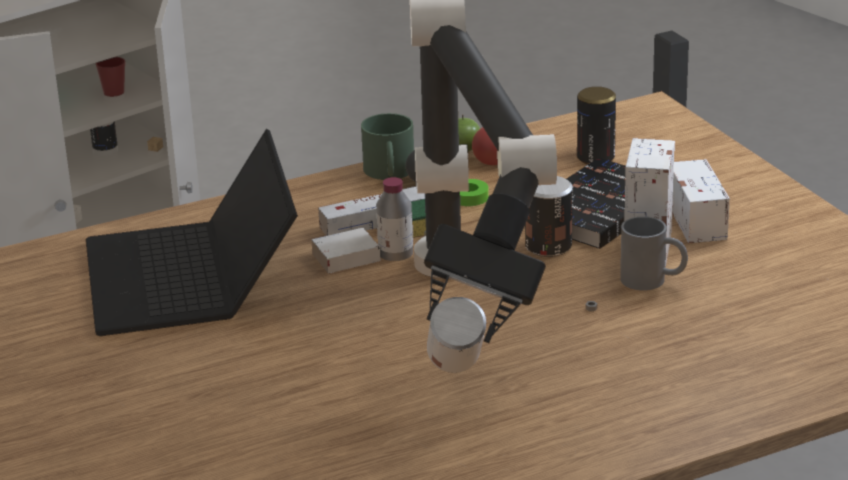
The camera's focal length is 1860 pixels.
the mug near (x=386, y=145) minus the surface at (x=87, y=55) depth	-4.0 ft
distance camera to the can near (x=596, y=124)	10.3 ft
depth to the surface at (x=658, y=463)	7.9 ft
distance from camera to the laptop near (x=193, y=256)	9.6 ft
